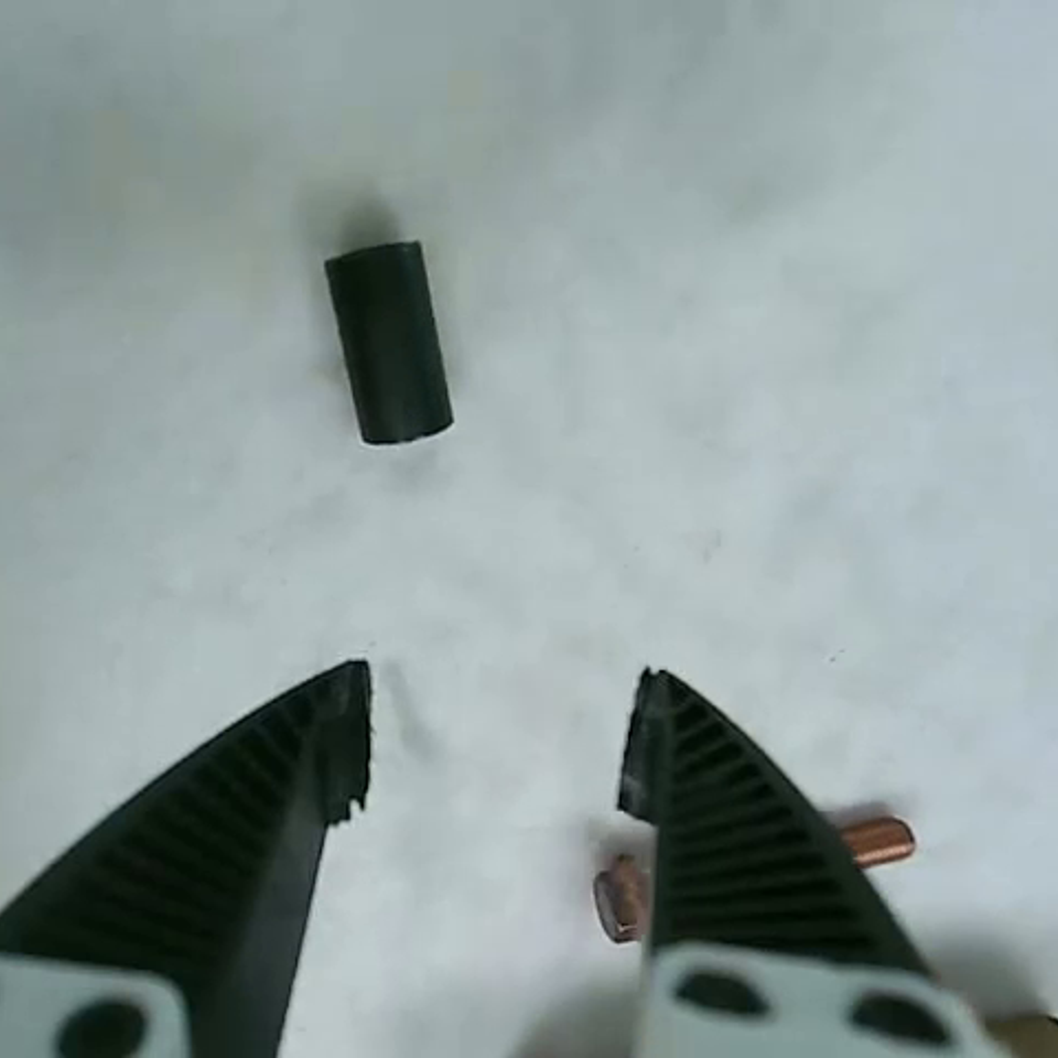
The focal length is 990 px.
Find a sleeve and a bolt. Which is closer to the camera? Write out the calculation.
Sleeve: at (386, 340), depth ≈ 17.4 cm
Bolt: at (873, 838), depth ≈ 22.4 cm
Comparison: 17.4 < 22.4
Answer: sleeve
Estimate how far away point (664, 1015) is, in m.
0.073
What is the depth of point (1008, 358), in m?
0.201
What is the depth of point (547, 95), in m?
0.178
